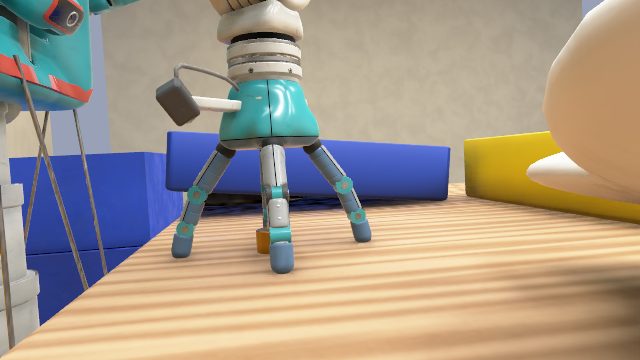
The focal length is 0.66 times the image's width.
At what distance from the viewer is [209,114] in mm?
7452

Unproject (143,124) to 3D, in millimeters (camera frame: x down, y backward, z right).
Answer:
(-945, -7284, -3006)

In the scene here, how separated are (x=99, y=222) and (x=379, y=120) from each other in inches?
276.28

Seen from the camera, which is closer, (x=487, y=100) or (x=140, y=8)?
(x=140, y=8)

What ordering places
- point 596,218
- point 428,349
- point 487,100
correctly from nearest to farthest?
point 428,349, point 596,218, point 487,100

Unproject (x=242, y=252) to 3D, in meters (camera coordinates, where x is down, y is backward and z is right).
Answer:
(0.059, -0.349, -0.063)

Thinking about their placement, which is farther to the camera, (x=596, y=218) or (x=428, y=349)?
(x=596, y=218)

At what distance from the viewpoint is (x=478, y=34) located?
322.31 inches

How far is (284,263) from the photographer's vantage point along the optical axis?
27.4 cm

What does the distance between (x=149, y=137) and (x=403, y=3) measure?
5.17m

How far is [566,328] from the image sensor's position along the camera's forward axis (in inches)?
6.76

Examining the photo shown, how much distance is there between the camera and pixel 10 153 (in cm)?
400.5

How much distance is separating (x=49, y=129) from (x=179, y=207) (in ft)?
12.88

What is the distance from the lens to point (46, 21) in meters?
0.60

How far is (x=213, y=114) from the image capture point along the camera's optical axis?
7.46 metres

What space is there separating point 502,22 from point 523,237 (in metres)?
9.13

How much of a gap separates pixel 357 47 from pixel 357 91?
0.80m

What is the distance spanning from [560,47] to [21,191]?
976.8 cm

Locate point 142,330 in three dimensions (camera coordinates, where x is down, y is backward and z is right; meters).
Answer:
(0.068, -0.193, -0.080)

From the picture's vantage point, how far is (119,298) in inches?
9.55

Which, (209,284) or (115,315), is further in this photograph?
(209,284)

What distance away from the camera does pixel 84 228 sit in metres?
1.26

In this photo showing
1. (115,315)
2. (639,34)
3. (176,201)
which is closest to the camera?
(639,34)
